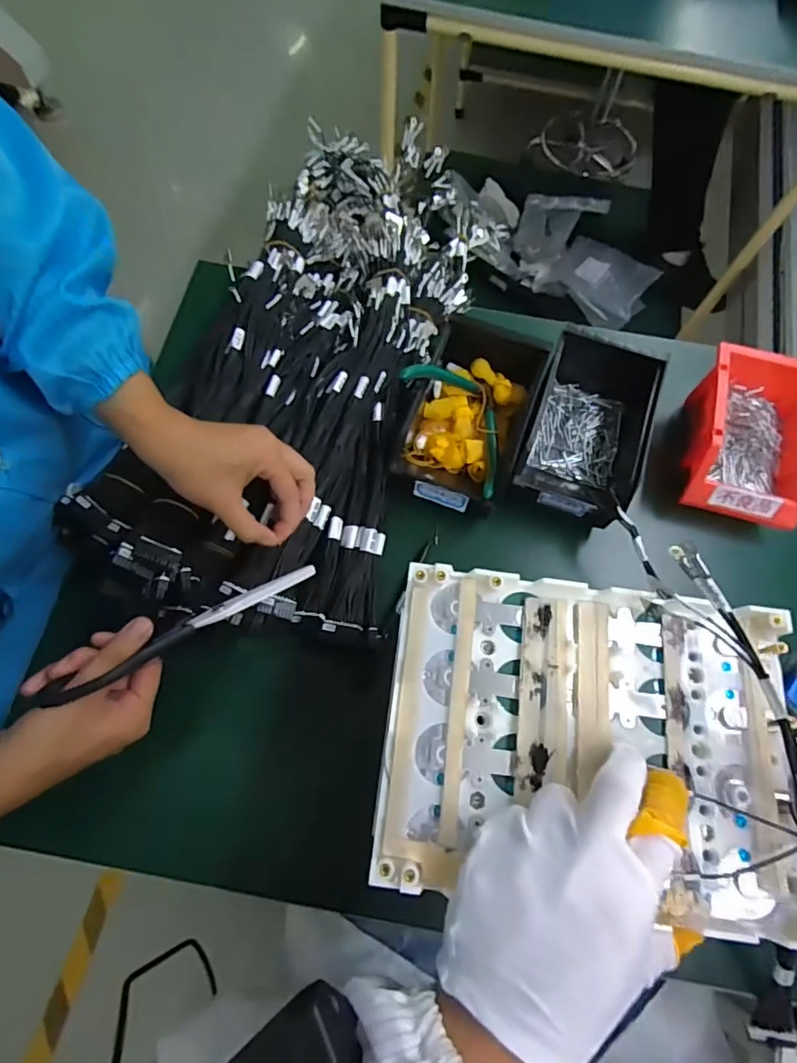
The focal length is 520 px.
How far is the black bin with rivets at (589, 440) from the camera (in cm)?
50.3
